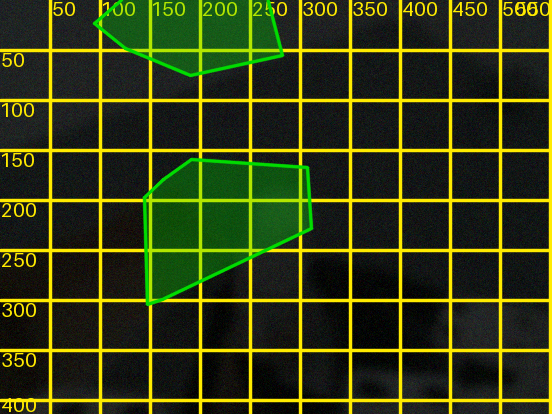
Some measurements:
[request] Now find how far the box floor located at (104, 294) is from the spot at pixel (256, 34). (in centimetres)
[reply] 38.7 cm.
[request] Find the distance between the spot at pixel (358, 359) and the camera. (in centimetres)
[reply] 8.7 cm.
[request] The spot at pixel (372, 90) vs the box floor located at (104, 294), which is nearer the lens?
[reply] The box floor located at (104, 294).
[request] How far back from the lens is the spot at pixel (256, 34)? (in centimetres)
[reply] 52.1 cm.
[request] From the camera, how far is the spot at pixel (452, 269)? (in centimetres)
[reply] 33.6 cm.
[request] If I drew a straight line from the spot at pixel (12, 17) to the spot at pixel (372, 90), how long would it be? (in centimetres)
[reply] 40.4 cm.
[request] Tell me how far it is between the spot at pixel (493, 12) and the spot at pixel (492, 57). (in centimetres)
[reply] 6.0 cm.
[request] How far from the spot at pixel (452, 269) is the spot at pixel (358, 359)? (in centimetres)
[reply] 28.3 cm.
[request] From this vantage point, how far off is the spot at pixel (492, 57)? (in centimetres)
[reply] 55.9 cm.
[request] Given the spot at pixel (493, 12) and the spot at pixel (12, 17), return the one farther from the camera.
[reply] The spot at pixel (493, 12).
